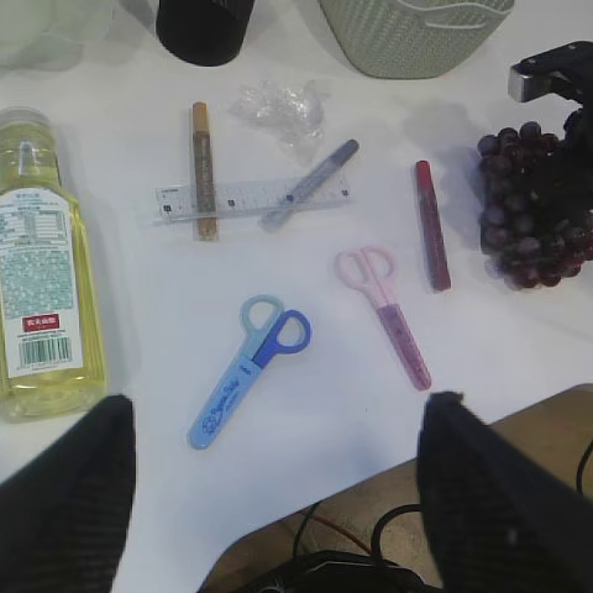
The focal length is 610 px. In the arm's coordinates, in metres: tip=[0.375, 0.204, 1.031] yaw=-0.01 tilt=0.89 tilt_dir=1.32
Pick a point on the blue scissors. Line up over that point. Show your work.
Blue scissors: pixel (262, 345)
Spot straight below the gripper: (135, 542)
Gap right in the picture ≈ 0.073 m
Gap up in the picture ≈ 0.127 m
Picture right, in the arm's axes = (cos(yaw), sin(yaw)) = (cos(-0.01), sin(-0.01)) = (1.000, -0.010)
Picture up, in the arm's axes = (-sin(yaw), cos(yaw)) = (0.010, 1.000)
Move = gap right * picture right + gap up * picture up = 0.073 * (1.000, -0.010) + 0.127 * (0.010, 1.000) = (0.074, 0.126) m
New position = tip + move = (0.375, 0.204) + (0.074, 0.126) = (0.449, 0.330) m
Length of the move = sqrt(0.074^2 + 0.126^2) = 0.146 m
Lined up before the move (within 0.02 m)? 0.146 >= 0.02, so no
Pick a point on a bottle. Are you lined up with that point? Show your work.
Bottle: pixel (42, 320)
Spot straight below the gripper: (135, 542)
Gap right in the picture ≈ -0.068 m
Gap up in the picture ≈ 0.104 m
Picture right, in the arm's axes = (cos(yaw), sin(yaw)) = (cos(-0.01), sin(-0.01)) = (1.000, -0.010)
Picture up, in the arm's axes = (-sin(yaw), cos(yaw)) = (0.010, 1.000)
Move = gap right * picture right + gap up * picture up = -0.068 * (1.000, -0.010) + 0.104 * (0.010, 1.000) = (-0.067, 0.105) m
New position = tip + move = (0.375, 0.204) + (-0.067, 0.105) = (0.308, 0.309) m
Length of the move = sqrt((-0.067)^2 + 0.105^2) = 0.125 m
Lined up (within 0.02 m)? 0.125 >= 0.02, so no
